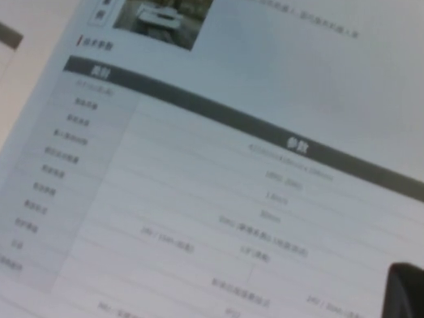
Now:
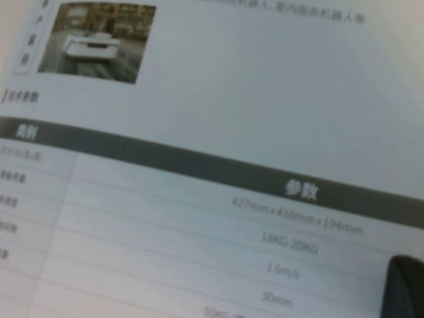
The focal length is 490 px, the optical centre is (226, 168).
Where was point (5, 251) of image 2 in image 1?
[76, 157]
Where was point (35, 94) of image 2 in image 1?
[109, 44]
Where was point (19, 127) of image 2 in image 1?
[94, 67]
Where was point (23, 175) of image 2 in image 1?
[95, 104]
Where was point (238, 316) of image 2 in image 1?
[241, 224]
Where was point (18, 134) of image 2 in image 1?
[93, 72]
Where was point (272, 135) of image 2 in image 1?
[284, 110]
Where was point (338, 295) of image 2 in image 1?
[310, 220]
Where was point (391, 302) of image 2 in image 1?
on the gripper
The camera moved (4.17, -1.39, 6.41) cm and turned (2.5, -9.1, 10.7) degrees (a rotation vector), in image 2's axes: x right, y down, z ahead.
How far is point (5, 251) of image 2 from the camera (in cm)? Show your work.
In image 1: (76, 157)
Lens distortion: small
With the camera's turn undone = (76, 157) rotated by (-2.5, 9.1, -10.7) degrees = (160, 198)
Disparity in x = 160 − 5 = 155 px
Pixels from centre = 160 − 226 = -66 px
Depth = (focal length × move right − pixels from centre × move ahead) / disparity = (490 × 4.17 − (-66) × 6.41) / 155 = (2043.3 − (-423.06)) / 155 = 2466.36 / 155 = 15.9 cm
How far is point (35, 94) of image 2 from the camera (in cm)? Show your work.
In image 1: (109, 44)
Lens distortion: small
With the camera's turn undone = (109, 44) rotated by (-2.5, 9.1, -10.7) degrees = (171, 85)
Disparity in x = 171 − 35 = 136 px
Pixels from centre = 171 − 226 = -55 px
Depth = (focal length × move right − pixels from centre × move ahead) / disparity = (490 × 4.17 − (-55) × 6.41) / 136 = (2043.3 − (-352.55)) / 136 = 2395.85 / 136 = 17.6 cm
